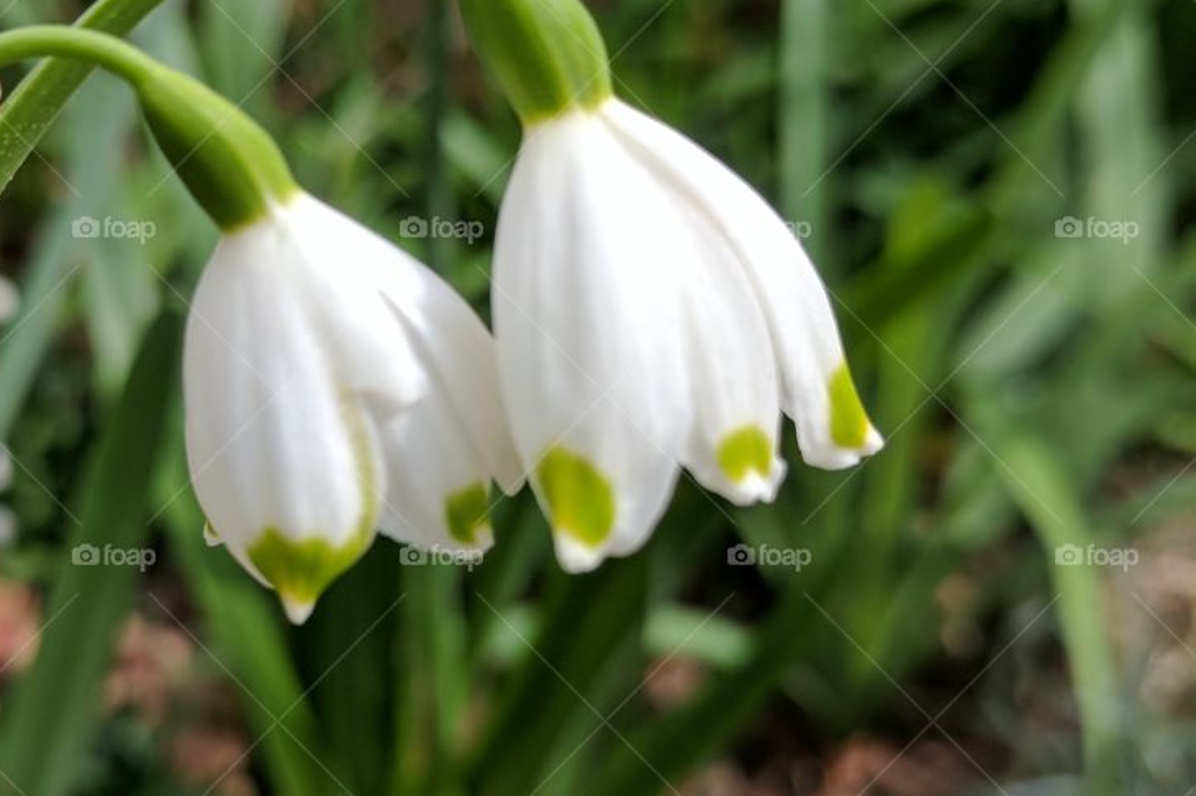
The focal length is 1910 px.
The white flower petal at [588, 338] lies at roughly 98 mm from the camera.
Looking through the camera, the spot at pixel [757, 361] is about 101 mm away.
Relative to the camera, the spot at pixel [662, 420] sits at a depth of 99 mm.
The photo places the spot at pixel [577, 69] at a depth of 98 mm.
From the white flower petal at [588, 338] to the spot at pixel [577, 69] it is 14 mm.
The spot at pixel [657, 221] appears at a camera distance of 100 mm.
